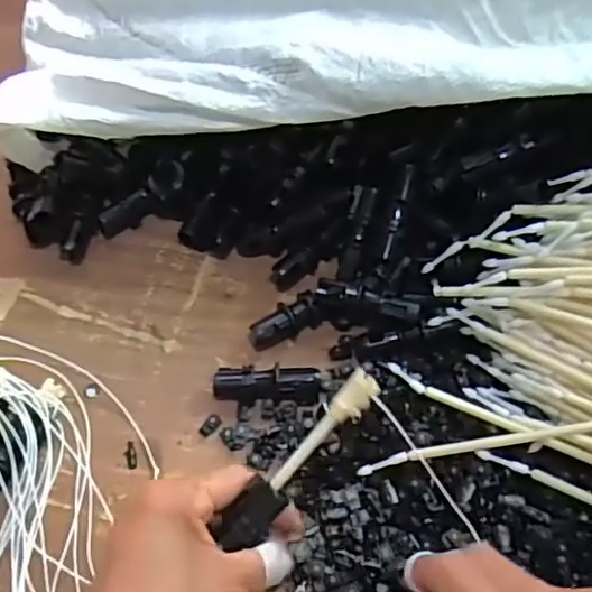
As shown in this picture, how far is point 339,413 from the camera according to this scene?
1.060 ft

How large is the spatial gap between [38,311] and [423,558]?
0.990ft

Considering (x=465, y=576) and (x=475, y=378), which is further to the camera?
(x=475, y=378)

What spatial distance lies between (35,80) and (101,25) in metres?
0.073

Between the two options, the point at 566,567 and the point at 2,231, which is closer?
the point at 566,567

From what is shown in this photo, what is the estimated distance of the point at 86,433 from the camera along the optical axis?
420mm

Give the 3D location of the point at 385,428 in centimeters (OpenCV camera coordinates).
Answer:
(5.4, 8.1, 41.0)

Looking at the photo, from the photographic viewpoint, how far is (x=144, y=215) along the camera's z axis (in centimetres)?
49.5

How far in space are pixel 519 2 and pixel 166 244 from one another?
274 mm

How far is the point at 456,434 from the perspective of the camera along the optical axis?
402 mm

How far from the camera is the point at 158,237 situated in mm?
495

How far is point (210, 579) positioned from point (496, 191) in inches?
11.46

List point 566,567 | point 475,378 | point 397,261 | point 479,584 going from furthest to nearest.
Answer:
point 397,261, point 475,378, point 566,567, point 479,584

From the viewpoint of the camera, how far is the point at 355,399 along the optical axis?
323 mm

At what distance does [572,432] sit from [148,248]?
306 mm

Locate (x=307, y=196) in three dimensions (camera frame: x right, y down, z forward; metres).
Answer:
(0.008, -0.068, 0.470)

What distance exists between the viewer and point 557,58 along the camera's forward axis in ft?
1.266

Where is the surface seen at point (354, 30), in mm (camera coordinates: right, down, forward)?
(35, -157, 410)

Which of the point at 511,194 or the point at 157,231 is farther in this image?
the point at 157,231

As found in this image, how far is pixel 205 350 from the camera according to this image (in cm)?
45.4

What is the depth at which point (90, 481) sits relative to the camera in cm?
40.7

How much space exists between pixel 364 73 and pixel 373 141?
85mm

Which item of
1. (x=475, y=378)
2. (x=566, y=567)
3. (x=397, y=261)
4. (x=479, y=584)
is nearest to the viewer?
(x=479, y=584)
